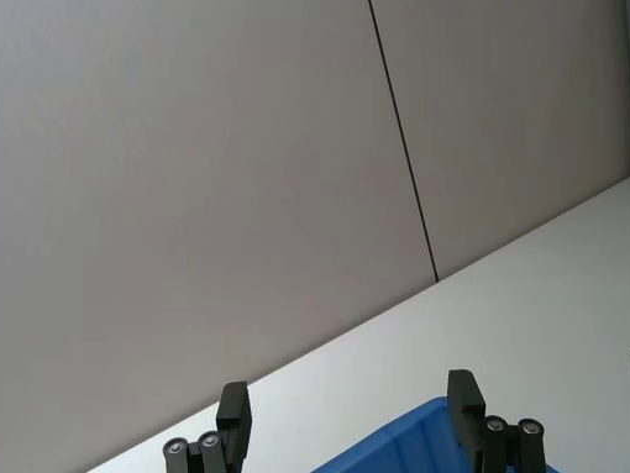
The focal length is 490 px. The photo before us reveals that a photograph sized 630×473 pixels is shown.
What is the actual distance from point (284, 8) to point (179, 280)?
315mm

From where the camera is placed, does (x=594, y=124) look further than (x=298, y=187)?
Yes

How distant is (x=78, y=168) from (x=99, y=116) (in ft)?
0.175

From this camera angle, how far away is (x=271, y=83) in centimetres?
52.9

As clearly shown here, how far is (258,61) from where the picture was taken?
20.44 inches

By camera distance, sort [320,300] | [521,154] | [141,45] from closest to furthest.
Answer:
1. [141,45]
2. [320,300]
3. [521,154]

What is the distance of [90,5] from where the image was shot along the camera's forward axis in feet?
1.460

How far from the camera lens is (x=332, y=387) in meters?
0.518

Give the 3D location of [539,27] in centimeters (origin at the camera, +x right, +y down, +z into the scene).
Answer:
(31.6, -29.5, 67.2)

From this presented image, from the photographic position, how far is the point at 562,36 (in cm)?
69.4

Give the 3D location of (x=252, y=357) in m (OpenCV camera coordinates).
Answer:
(-0.073, 0.141, 0.571)

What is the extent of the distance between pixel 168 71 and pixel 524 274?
1.590 ft

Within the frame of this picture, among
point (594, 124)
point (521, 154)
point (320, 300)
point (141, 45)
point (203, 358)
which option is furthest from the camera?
point (594, 124)

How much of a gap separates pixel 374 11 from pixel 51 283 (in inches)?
18.07

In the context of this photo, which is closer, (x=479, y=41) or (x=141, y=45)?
(x=141, y=45)

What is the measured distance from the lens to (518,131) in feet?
2.265

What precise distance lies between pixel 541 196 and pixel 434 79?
26.5 centimetres

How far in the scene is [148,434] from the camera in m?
0.530

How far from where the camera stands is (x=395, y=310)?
2.066 feet

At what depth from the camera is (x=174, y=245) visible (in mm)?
512

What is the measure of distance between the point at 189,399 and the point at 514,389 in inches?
13.38

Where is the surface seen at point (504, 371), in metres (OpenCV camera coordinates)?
(0.180, 0.128, 0.461)

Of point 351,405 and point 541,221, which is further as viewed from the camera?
point 541,221
